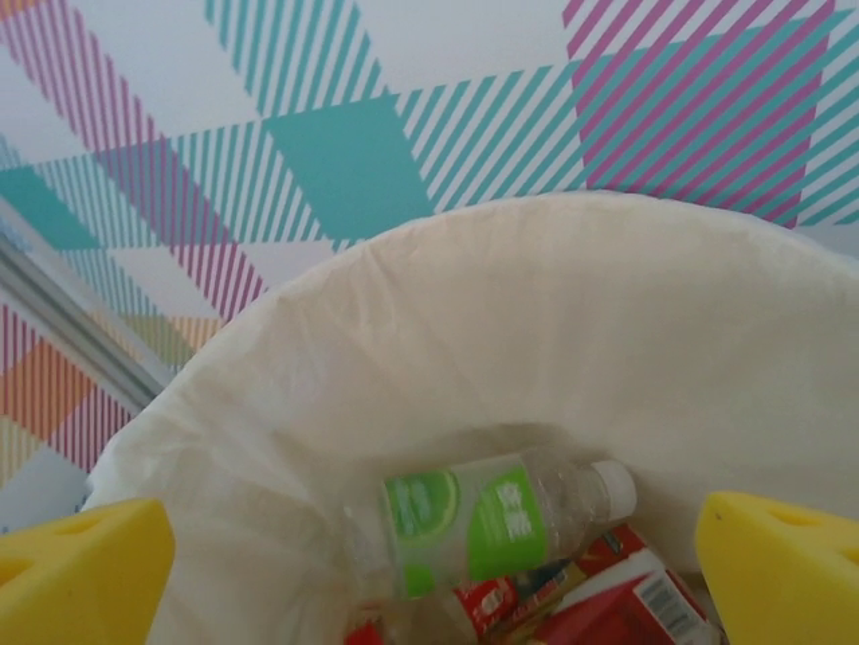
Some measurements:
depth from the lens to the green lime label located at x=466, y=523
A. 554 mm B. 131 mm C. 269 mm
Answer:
C. 269 mm
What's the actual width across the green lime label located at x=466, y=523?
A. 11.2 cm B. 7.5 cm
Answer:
B. 7.5 cm
